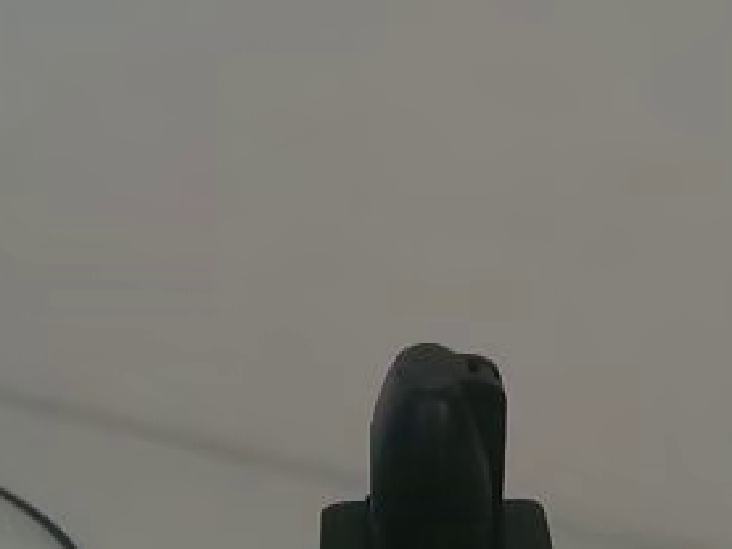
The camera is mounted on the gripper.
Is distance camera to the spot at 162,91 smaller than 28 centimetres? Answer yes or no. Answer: no
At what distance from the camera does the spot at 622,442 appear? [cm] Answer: 50
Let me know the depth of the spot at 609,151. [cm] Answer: 46
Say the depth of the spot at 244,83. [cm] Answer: 49
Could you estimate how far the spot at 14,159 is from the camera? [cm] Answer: 55
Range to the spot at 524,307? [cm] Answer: 50
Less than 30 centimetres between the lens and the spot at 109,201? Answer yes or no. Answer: no
